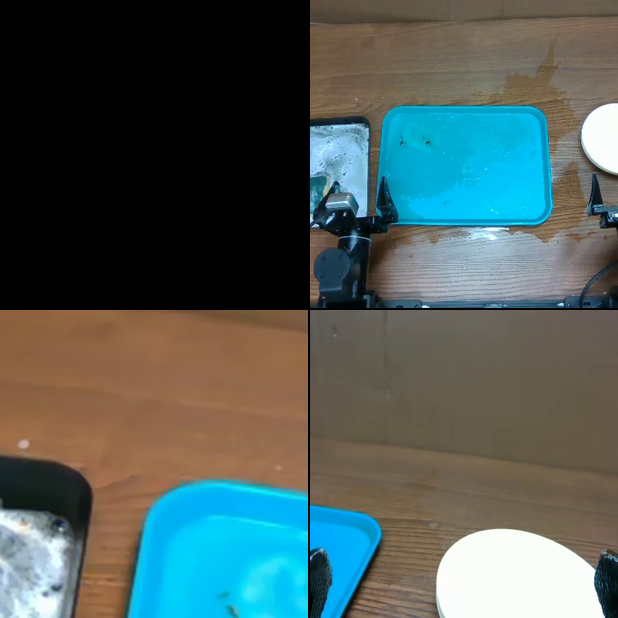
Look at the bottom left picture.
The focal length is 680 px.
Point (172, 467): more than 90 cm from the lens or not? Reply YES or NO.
NO
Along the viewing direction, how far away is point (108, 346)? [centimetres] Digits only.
53.4
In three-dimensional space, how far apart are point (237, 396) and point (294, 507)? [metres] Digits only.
0.140
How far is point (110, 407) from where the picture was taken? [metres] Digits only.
0.461
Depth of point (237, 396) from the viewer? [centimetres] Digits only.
49.4
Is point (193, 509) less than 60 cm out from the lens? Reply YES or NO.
YES
